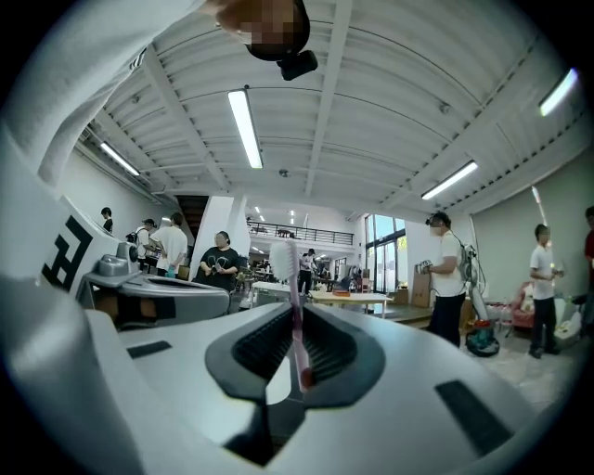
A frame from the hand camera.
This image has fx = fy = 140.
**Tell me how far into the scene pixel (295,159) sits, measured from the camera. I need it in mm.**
Roughly 1836 mm from the viewpoint.

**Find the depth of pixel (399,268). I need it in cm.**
About 387.1 cm.

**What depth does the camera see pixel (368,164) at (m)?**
It's roughly 1.784 m from the lens.

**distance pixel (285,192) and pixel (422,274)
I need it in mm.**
Looks like 4110 mm.

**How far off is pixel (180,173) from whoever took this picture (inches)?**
About 79.5 in from the camera.

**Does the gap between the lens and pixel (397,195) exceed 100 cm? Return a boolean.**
true

